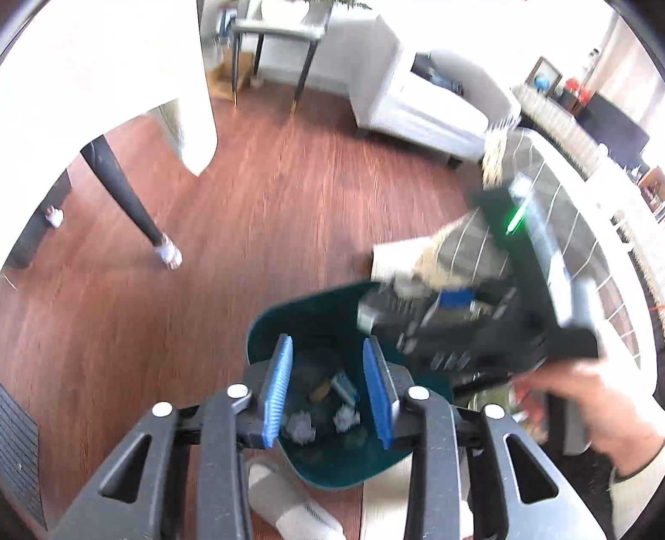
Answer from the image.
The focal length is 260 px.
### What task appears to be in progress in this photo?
A hand-held gripper appears to be being used to put rubbish into, or take it out of, a waste container.

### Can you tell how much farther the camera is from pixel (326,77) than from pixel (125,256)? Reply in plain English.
The extra depth of pixel (326,77) over pixel (125,256) is 739 millimetres.

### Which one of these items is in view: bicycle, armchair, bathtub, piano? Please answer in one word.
Armchair

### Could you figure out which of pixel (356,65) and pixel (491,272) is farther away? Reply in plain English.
Checking pixel (356,65) against pixel (491,272), the farther from the camera turns out to be pixel (356,65).

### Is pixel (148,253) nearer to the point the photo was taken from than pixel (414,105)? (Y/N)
Y

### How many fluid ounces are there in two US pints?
32 US fluid ounces

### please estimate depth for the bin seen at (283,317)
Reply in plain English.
The distance between the lens and the bin seen at (283,317) is 319 millimetres.

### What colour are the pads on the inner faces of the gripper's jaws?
The pads on the gripper's jaws are blue.

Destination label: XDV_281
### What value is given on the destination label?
The destination label gives the value XDV_281.

